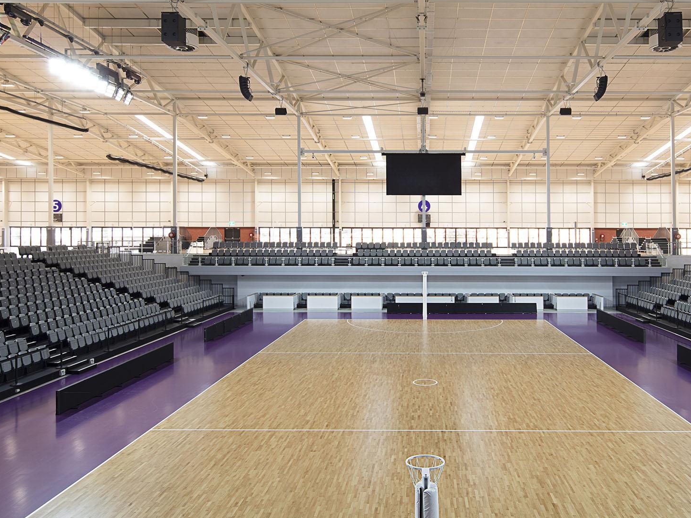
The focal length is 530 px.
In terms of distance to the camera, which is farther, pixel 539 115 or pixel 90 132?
pixel 90 132

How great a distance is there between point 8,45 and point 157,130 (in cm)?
1006

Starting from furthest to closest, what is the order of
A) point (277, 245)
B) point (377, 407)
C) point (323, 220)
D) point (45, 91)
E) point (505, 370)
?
1. point (323, 220)
2. point (277, 245)
3. point (45, 91)
4. point (505, 370)
5. point (377, 407)

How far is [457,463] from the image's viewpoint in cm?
689

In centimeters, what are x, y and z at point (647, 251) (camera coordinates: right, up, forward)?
(1396, 35, 2262)

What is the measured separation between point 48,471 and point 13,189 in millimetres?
37387

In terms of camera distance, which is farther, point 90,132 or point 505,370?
point 90,132

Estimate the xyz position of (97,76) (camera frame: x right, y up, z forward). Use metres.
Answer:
(-6.23, 4.69, 14.72)

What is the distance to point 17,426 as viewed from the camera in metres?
9.34

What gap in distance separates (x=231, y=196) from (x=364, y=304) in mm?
18246

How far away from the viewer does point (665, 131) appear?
79.4 feet

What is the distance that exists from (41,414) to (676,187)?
36.0 meters

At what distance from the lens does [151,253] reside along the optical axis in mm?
24699

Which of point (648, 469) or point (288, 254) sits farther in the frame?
point (288, 254)

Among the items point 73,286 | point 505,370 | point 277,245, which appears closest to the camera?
point 505,370

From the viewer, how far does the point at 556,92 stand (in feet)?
58.0

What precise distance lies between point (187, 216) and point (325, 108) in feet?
60.1

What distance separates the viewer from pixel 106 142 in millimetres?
30351

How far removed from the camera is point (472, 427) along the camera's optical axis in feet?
27.0

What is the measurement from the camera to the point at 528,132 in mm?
26003

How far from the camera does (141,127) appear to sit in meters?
27.3

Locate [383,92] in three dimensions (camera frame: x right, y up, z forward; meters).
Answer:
(1.53, 6.39, 20.35)

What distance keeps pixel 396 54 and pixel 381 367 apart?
9.78 metres
